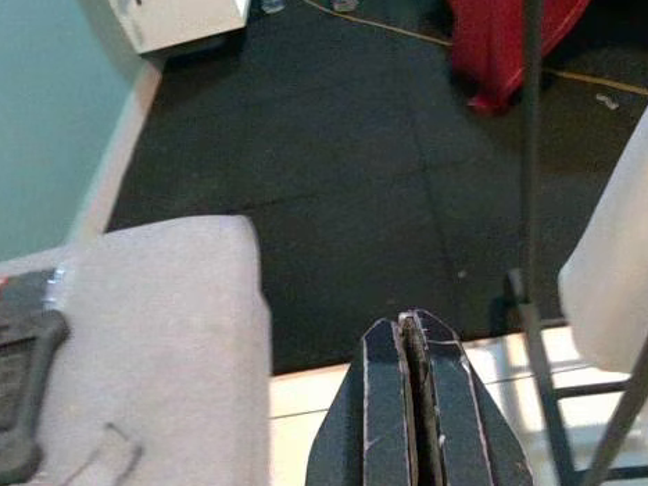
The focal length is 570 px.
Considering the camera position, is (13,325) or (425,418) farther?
(13,325)

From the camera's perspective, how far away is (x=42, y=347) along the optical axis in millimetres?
667

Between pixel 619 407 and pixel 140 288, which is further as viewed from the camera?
pixel 140 288

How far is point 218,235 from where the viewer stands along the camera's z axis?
0.780 m

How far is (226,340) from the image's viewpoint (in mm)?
658

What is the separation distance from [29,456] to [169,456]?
13.8cm

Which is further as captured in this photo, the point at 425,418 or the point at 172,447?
the point at 172,447

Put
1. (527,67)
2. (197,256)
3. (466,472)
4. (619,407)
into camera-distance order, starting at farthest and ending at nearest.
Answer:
(197,256), (527,67), (619,407), (466,472)

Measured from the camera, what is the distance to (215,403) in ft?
1.979

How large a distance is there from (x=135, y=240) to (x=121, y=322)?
0.144 meters

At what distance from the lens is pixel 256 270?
75.4 cm

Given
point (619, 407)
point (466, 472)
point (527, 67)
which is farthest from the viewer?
point (527, 67)

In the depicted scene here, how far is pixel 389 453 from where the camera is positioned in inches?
2.80

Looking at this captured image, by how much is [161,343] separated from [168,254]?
146 millimetres

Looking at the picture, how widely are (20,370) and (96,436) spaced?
130mm

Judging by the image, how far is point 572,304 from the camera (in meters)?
0.471

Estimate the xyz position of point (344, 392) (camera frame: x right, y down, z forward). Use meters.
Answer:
(0.003, 0.022, 0.083)

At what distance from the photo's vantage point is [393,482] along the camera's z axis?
68 mm

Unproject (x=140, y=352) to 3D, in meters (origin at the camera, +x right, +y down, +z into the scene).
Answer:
(-0.210, 0.126, 0.663)

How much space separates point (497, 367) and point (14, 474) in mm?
672

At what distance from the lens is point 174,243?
2.573ft

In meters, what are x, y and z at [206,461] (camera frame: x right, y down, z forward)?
(-0.116, 0.216, 0.560)

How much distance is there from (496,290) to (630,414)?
1.962 ft
